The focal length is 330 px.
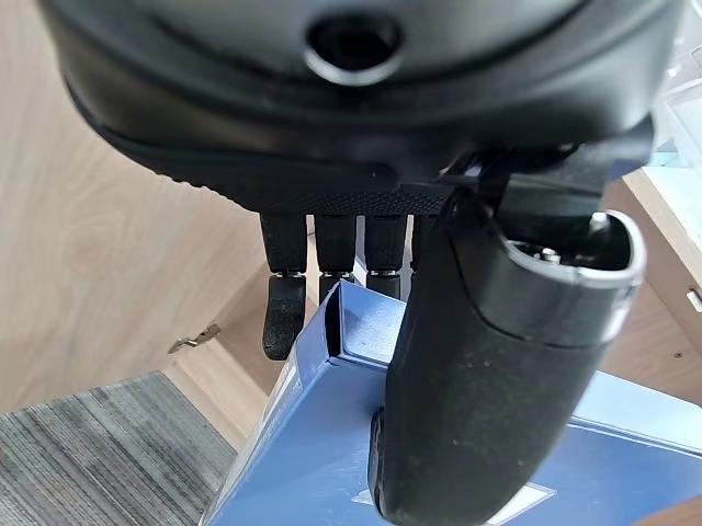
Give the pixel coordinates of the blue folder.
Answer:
[329, 460]

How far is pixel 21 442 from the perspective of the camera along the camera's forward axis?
15.16 inches

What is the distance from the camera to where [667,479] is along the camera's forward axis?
15.8 centimetres

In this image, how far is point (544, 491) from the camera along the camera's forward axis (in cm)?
15.8

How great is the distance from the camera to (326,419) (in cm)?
10.3

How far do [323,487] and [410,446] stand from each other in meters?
0.090

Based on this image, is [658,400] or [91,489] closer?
[658,400]

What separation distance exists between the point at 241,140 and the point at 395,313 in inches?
2.78

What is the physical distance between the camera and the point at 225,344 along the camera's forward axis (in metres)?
0.606

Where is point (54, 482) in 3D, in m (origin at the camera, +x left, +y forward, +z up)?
(0.372, 0.387, -0.246)

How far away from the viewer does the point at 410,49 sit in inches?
1.58

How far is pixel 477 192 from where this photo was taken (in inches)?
2.16

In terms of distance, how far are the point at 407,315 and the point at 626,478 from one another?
6.50 inches

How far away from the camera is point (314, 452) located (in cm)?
11.7

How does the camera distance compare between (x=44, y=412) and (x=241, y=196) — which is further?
(x=44, y=412)

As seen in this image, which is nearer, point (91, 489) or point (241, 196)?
point (241, 196)

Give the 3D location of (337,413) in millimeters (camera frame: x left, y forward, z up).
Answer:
(9, 100, -42)

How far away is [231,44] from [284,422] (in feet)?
0.328
